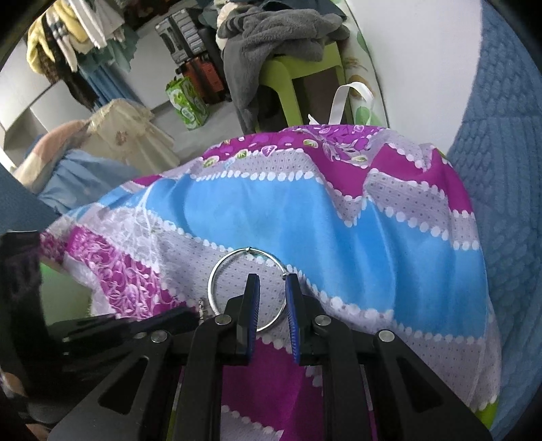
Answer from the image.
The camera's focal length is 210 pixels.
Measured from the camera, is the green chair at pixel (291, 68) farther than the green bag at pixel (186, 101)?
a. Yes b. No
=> b.
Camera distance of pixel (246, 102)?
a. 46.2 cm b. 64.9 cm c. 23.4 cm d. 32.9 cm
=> a.
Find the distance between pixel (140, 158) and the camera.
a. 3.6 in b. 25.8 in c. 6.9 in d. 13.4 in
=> b.
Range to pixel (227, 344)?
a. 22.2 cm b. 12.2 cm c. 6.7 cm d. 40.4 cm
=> c.
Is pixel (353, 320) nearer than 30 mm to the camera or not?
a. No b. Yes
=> a.
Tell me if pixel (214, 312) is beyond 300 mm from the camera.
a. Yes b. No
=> b.
